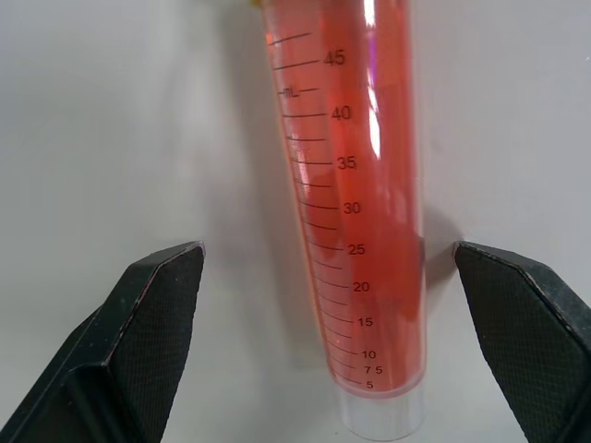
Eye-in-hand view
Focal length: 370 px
Input: Camera distance of the point at (259, 398)?
Output: About 0.127 m.
Input: The point at (562, 421) vs the point at (203, 118), which is nearer the lens?
Output: The point at (562, 421).
Input: Tell me the distance from the camera to the point at (97, 361).
Output: About 0.056 m.
Input: Is the point at (219, 264) in front of the point at (309, 115), as seen from the camera?
Output: No.
Input: I'd like the distance from the camera to the point at (526, 38).
Output: About 0.081 m.
Input: Measure how far the point at (526, 38) and the point at (309, 115) are from each other.
Output: About 0.054 m.
